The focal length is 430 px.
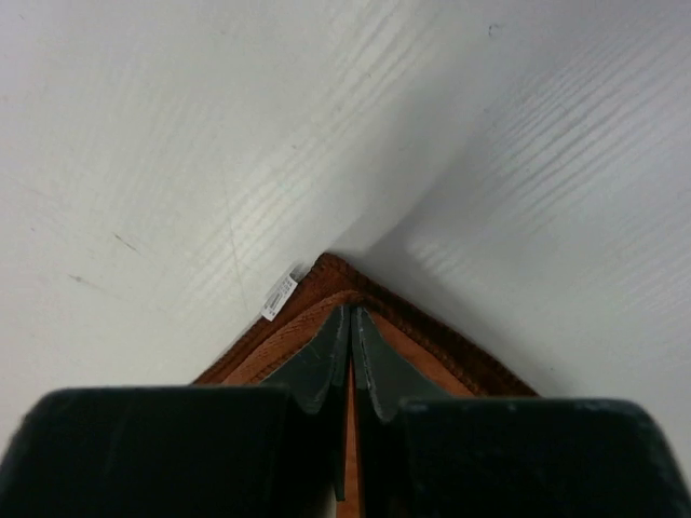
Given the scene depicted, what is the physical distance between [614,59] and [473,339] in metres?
0.11

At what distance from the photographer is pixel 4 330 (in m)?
0.24

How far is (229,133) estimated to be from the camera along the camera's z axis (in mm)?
154

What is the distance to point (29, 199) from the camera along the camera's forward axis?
19.0cm

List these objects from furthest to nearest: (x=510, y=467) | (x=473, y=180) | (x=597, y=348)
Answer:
(x=597, y=348) → (x=473, y=180) → (x=510, y=467)

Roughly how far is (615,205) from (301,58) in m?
0.11

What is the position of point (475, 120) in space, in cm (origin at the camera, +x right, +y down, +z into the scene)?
(3.9, -4.6, 13.5)

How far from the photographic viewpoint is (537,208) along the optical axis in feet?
0.47

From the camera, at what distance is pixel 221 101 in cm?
14.9

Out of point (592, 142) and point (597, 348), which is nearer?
point (592, 142)

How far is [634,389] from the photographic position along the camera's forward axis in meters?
0.17

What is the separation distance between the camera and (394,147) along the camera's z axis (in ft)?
0.47

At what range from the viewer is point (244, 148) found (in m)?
0.16

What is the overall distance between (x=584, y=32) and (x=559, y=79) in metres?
0.01

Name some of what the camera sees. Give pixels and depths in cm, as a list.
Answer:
- small white label (280, 294): 18.6 cm

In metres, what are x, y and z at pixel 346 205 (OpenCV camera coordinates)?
(-0.003, -0.023, 0.159)

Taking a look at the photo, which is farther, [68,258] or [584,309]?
[68,258]

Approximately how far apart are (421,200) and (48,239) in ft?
0.58
